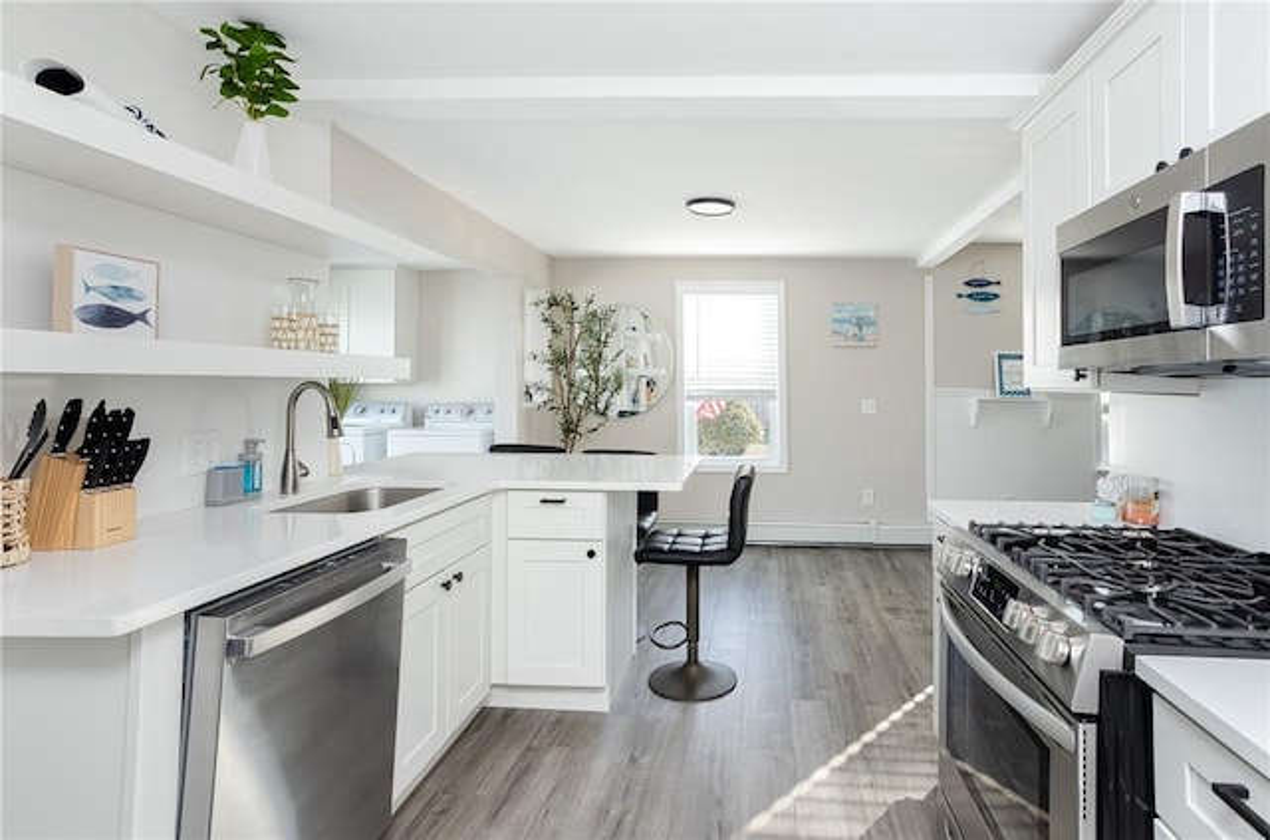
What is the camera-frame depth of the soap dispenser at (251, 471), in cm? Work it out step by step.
Edge pixels: (252, 438), (250, 497)
Physical size across the line of sight ~ 19.3 cm
Apparent size = sqrt((252 - 250)**2 + (497 - 438)**2) = 59 px
Focal length ~ 730 px
Distance = focal length * physical size / apparent size = 730 * 19.3 / 59 = 238.8 cm
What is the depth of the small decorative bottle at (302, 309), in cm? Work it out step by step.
Edge pixels: (304, 278), (304, 349)
Physical size across the line of sight ~ 23.9 cm
Apparent size = 349 - 278 = 71 px
Distance = focal length * physical size / apparent size = 730 * 23.9 / 71 = 245.7 cm
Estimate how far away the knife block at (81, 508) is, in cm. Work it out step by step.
Edge pixels: (26, 500), (137, 500)
Physical size across the line of sight ~ 23.9 cm
Apparent size = 137 - 26 = 111 px
Distance = focal length * physical size / apparent size = 730 * 23.9 / 111 = 157.2 cm
